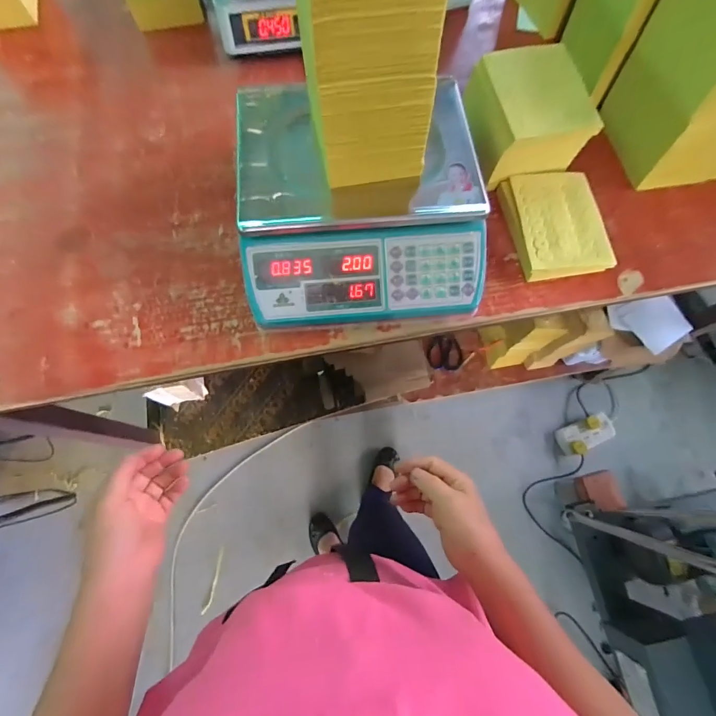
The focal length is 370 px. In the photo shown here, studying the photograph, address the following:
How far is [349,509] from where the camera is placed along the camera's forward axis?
1.193 metres

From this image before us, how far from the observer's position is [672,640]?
0.804 metres

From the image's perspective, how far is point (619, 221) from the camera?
563 mm

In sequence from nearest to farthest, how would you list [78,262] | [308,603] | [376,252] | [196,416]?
[308,603]
[376,252]
[78,262]
[196,416]

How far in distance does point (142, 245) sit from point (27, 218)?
18.8cm

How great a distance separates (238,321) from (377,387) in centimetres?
51.8

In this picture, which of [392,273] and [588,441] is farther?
[588,441]

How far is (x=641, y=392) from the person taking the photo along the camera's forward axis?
4.390 feet

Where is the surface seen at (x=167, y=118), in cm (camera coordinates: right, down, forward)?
(-31.0, -39.1, 59.8)

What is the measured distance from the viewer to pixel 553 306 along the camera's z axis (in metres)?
0.502

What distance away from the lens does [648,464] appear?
4.270 ft

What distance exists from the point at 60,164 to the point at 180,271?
0.925 feet

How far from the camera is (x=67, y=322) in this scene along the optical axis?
489 mm

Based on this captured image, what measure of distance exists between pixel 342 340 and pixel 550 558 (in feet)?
3.802

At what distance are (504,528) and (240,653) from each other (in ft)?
3.920

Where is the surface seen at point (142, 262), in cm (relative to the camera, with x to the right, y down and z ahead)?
(-30.2, -13.4, 51.2)

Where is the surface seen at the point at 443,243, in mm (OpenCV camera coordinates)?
(105, -139, 448)

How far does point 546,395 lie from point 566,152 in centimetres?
96.4

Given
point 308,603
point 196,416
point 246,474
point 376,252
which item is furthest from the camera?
point 246,474

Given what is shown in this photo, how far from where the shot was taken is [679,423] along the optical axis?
4.443ft

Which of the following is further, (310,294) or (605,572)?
(605,572)

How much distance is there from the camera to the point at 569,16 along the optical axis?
0.633 meters

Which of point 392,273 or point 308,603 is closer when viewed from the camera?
point 308,603
